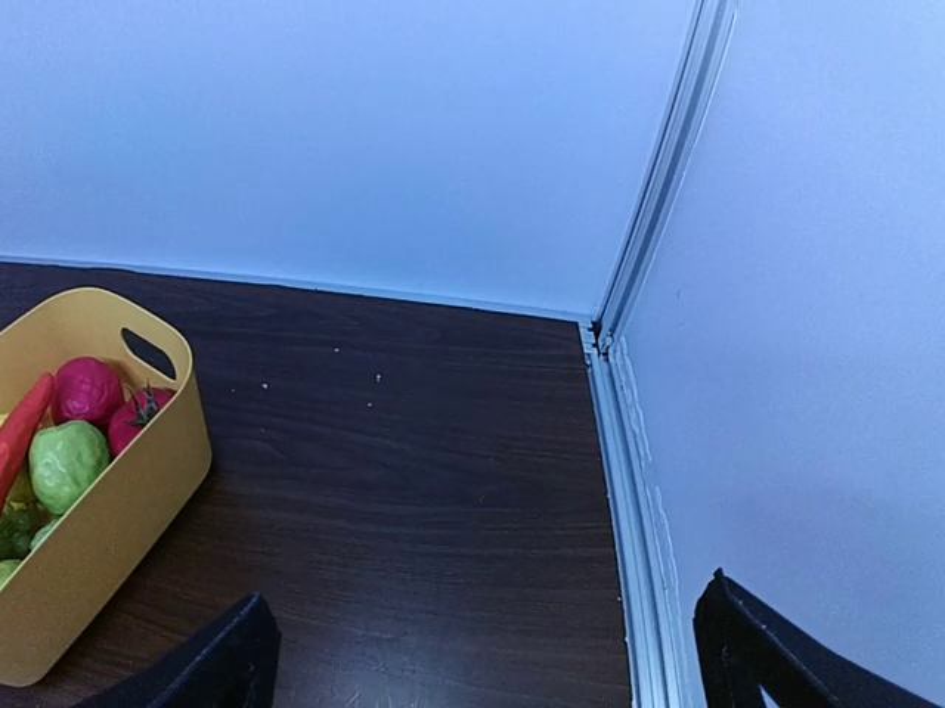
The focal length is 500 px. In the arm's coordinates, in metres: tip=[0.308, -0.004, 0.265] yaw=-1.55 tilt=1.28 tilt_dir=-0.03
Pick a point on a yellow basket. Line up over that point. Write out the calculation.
Yellow basket: pixel (86, 320)
Going straight down, the gripper lands: below the picture
Error right in the picture ≈ -0.338 m
Error up in the picture ≈ 0.253 m
Picture right, in the arm's axes = (cos(yaw), sin(yaw)) = (cos(-1.55), sin(-1.55)) = (0.021, -1.000)
Picture up, in the arm's axes = (-sin(yaw), cos(yaw)) = (1.000, 0.021)
Move = error right · picture right + error up · picture up = -0.338 · (0.021, -1.000) + 0.253 · (1.000, 0.021) = (0.246, 0.343) m
Goal = tip + move = (0.308, -0.004) + (0.246, 0.343) = (0.554, 0.339) m
Length of the move = √(0.246² + 0.343²) = 0.422 m
Already lined up (within 0.02 m)? 0.422 ≥ 0.02, so no
